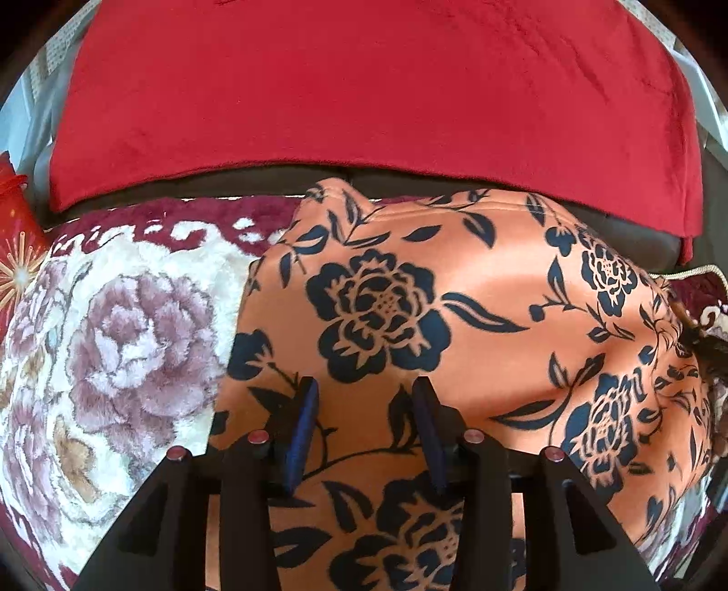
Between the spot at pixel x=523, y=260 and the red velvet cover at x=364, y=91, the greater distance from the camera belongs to the red velvet cover at x=364, y=91.
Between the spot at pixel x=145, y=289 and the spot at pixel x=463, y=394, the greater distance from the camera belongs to the spot at pixel x=145, y=289.
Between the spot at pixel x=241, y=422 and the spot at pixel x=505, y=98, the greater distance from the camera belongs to the spot at pixel x=505, y=98.
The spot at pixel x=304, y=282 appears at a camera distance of 14 cm.
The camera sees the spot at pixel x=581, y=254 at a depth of 14 cm.
